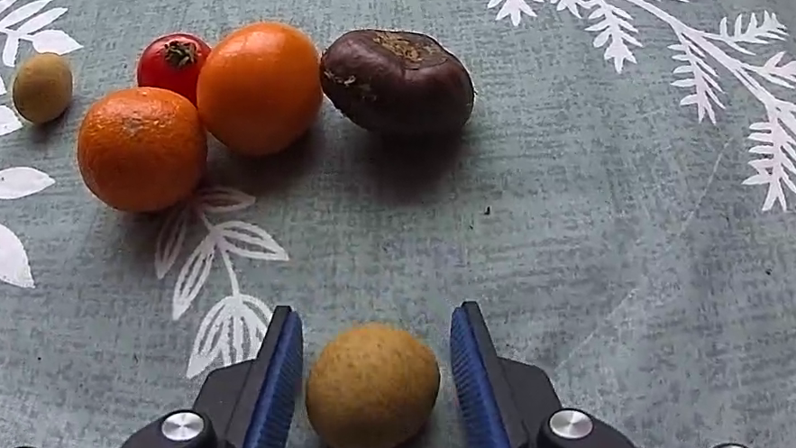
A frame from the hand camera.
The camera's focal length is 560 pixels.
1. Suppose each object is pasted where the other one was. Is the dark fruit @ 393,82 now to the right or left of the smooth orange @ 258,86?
left
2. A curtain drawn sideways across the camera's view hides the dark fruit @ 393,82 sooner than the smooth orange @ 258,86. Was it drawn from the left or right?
right
